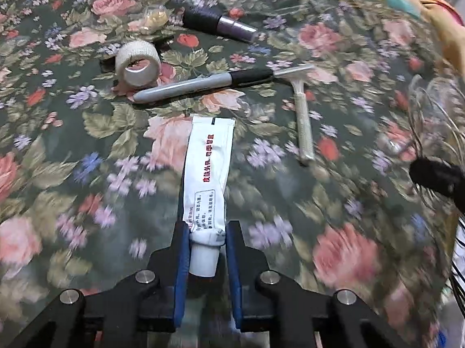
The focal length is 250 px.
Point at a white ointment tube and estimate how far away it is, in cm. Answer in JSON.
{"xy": [208, 169], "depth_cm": 14.4}
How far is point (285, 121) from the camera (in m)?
0.20
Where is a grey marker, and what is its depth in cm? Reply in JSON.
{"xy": [200, 86], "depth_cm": 19.5}
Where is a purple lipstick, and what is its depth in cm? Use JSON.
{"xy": [221, 22], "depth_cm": 24.4}
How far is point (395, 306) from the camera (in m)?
0.12
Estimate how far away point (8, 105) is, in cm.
18.1
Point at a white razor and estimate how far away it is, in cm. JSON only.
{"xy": [302, 116], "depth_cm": 19.1}
